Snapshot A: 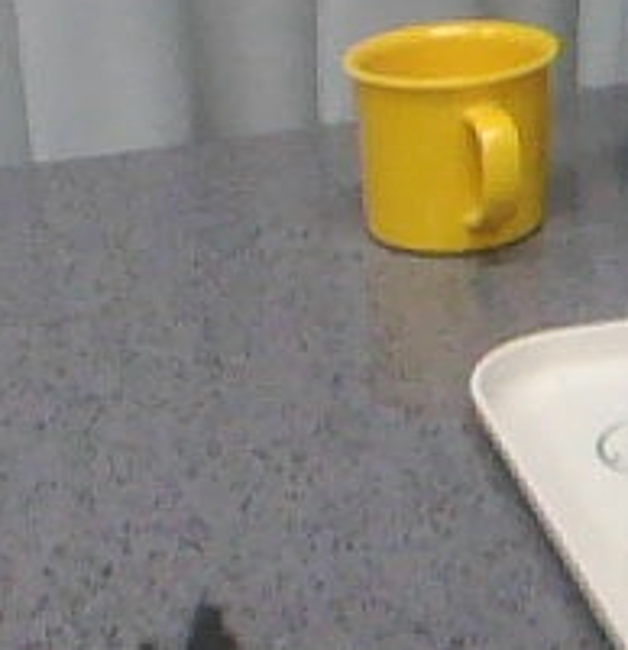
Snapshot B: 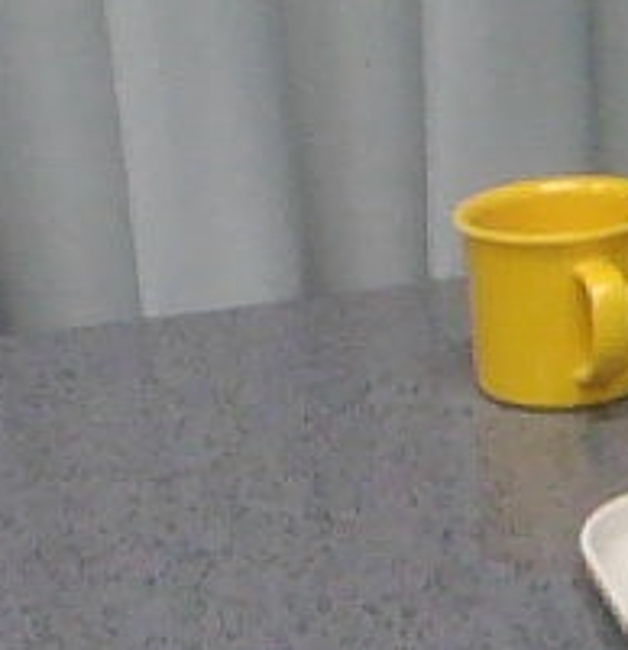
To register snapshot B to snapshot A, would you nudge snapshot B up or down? Up.
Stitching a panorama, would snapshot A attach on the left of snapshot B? No.
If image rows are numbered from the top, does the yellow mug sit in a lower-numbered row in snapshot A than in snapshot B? Yes.
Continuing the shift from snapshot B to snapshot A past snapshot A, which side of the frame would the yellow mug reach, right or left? Left.
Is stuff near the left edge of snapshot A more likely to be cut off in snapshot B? No.
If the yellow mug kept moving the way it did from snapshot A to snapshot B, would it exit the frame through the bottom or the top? The bottom.
